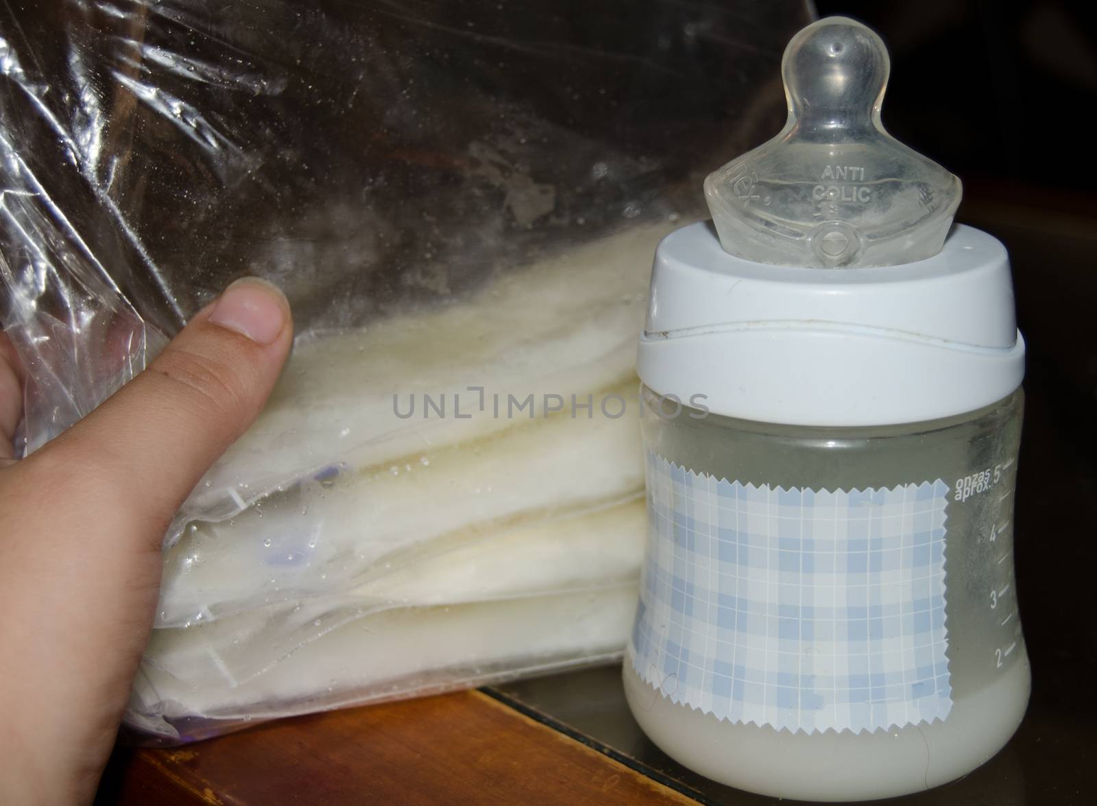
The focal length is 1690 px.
**Question:** I need the width of the silicone teat. Report lengths in centimetres. Number only.
**Answer:** 4.3

**Question:** What is the longest dimension of the white bottle cap (centimetres)? Number only.
**Answer:** 6.0

**Question:** Find the distance between the white bottle cap seen at [832, 334] and the silicone teat seen at [834, 168]. Report lengths in centimetres. Number only.
**Answer:** 3.8

**Question:** The white bottle cap — depth (centimetres)? Number only.
**Answer:** 26.3

**Question:** The silicone teat is how far from the camera (centimetres)? Number only.
**Answer:** 28.7

